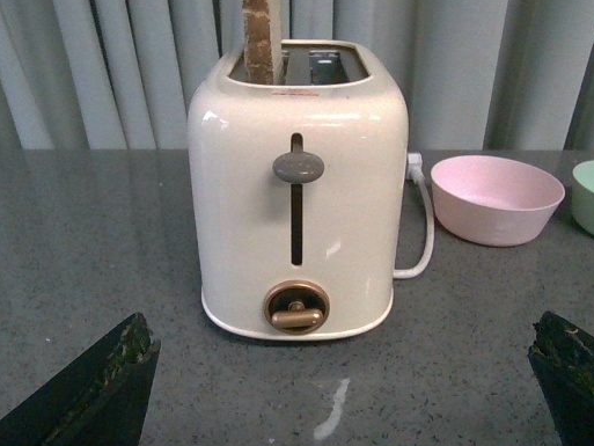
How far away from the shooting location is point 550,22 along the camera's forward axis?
21.62 inches

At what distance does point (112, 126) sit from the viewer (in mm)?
611

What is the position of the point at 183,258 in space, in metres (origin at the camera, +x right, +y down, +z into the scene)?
(-0.098, 0.031, 0.400)

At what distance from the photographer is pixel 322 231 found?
255 millimetres

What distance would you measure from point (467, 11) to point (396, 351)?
0.422m

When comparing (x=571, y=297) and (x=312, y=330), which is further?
(x=571, y=297)

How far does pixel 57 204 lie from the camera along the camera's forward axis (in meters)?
0.491

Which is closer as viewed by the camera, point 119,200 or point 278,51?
point 278,51

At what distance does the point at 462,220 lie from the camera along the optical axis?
41.2 centimetres

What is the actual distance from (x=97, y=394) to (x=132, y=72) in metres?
0.568

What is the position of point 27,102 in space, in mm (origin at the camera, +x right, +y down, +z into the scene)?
(-350, -156, 593)

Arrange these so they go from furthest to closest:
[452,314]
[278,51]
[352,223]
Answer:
1. [452,314]
2. [278,51]
3. [352,223]

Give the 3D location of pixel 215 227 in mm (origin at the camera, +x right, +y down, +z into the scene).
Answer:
(-46, 3, 263)

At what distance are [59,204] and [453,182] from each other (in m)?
0.417

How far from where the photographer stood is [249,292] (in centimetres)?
27.6

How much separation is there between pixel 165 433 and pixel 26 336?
0.451ft

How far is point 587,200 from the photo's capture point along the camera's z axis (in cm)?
42.3

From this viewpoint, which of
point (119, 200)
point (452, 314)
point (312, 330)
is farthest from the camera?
point (119, 200)

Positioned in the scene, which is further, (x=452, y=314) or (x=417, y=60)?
(x=417, y=60)

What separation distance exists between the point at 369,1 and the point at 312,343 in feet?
1.316

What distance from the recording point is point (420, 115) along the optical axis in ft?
2.034

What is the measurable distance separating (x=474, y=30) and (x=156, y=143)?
16.80 inches

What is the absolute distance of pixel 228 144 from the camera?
9.29 inches
